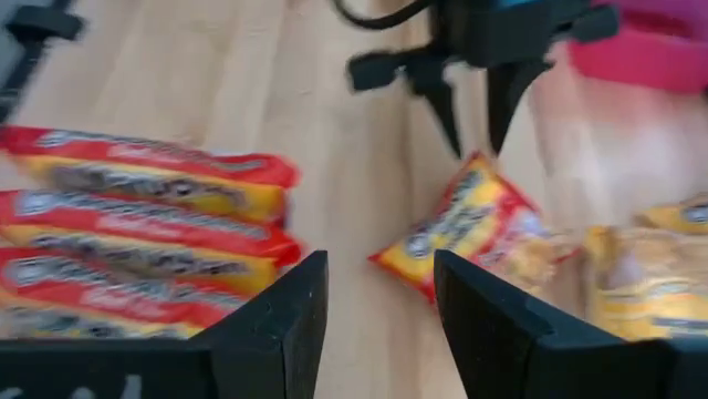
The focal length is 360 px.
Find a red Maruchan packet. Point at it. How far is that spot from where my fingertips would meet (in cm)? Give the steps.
Where the fingertips would meet: pixel (385, 262), depth ~ 10.9 cm
Red Maruchan packet: pixel (100, 164), depth ~ 16.8 cm
Forward = object depth - fingertip depth = 16.8 - 10.9 = 5.9 cm
Right of the fingertips ~ -12.8 cm
Down from the fingertips ~ -3.6 cm
Straight-line distance = sqrt(forward**2 + right**2 + down**2) = sqrt(5.9**2 + (-12.8)**2 + (-3.6)**2) = 14.5 cm
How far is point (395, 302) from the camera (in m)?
0.275
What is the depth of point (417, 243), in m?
0.267
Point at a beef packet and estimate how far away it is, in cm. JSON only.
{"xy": [68, 299], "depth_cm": 14.5}
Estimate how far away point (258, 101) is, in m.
0.329
